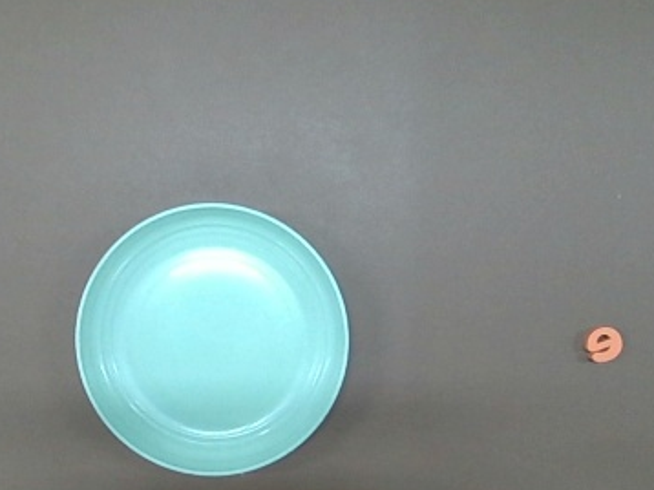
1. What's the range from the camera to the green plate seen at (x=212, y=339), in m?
roughly 0.522m
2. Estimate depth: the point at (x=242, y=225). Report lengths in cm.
roughly 51.6cm
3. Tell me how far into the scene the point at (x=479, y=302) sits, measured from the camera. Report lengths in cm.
roughly 54.5cm
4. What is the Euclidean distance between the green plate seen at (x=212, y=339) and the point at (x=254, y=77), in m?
roughly 0.196m
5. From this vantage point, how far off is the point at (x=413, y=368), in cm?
roughly 54.0cm
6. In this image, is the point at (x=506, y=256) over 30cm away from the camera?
yes
